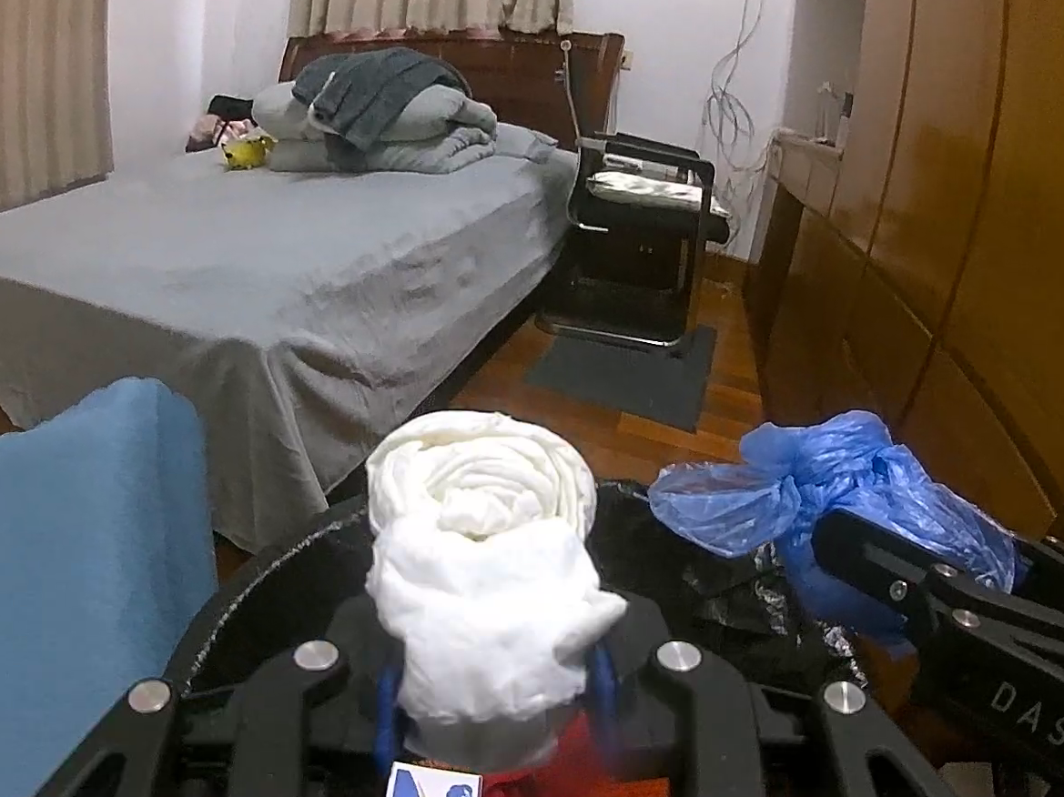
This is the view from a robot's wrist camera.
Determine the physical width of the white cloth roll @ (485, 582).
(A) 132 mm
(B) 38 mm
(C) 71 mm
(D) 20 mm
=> (B) 38 mm
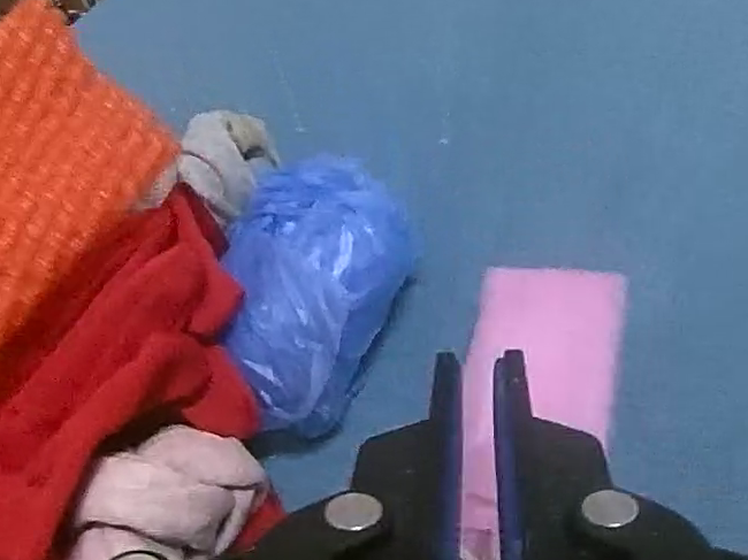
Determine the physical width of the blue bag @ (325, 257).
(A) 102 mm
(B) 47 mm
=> (B) 47 mm
